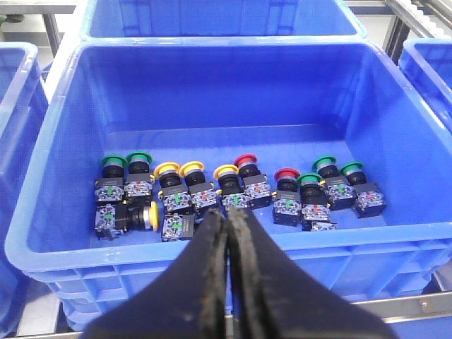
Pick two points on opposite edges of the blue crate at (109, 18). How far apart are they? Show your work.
Physical size ≈ 42.5 cm
Edge pixels: (84, 19), (356, 18)
Apparent size = √((356 − 84)² + (19 − 18)²) = 272 px
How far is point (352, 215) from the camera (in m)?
0.491
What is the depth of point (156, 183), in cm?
49.5
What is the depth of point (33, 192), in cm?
29.9
